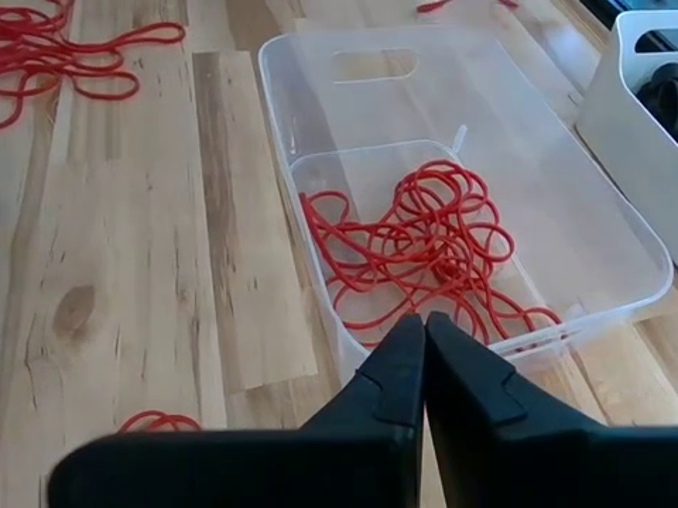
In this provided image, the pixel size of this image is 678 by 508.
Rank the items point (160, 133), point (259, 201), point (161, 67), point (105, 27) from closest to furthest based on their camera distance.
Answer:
point (259, 201) < point (160, 133) < point (161, 67) < point (105, 27)

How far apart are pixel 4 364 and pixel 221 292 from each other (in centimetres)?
9.7

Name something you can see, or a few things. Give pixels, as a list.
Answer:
- clear basket (493,182)

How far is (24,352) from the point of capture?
0.22 m

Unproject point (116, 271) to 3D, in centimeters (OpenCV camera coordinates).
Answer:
(-11.6, 0.9, 25.2)

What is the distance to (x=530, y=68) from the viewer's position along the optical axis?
39.2 centimetres

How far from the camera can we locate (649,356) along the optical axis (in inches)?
9.20

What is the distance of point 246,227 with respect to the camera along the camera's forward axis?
273mm

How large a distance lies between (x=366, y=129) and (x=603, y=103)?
0.17 metres

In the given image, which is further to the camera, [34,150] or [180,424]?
[34,150]

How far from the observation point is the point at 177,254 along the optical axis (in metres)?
0.26

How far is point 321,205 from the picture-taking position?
28.4 centimetres

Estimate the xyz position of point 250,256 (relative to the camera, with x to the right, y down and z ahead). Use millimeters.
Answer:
(-48, 1, 261)

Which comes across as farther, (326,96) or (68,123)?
(68,123)

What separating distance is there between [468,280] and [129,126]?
9.55 inches

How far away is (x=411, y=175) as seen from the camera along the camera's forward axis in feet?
0.94

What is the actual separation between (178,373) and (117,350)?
32 mm

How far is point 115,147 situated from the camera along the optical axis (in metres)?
0.31
